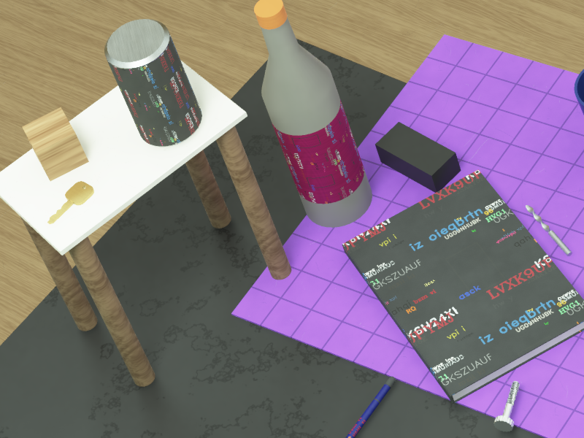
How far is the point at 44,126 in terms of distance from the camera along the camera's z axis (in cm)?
234.5

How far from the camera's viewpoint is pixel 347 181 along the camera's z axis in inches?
98.79

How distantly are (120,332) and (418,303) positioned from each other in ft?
1.01

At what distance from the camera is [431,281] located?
2.45 metres

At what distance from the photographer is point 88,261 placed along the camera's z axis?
232.5 centimetres

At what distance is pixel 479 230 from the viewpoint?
2480 millimetres

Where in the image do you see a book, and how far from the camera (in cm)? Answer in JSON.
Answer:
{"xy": [467, 285], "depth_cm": 243.5}

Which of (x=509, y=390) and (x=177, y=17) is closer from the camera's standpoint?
(x=509, y=390)

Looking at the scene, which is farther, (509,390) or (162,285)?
(162,285)

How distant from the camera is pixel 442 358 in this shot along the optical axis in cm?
238.2

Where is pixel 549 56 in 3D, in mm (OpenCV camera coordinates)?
(395, -250, 3617)

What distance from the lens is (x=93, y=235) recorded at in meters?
3.61

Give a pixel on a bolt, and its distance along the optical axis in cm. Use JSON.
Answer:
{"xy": [504, 419], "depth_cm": 230.8}

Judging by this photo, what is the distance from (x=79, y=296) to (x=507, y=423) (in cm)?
49.6

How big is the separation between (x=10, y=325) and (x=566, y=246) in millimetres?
1304

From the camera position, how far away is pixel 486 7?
3721 mm

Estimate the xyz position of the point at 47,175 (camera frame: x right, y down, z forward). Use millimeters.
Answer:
(-244, -43, 2349)

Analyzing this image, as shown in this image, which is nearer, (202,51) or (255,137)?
(255,137)

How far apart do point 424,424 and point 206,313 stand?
11.78 inches
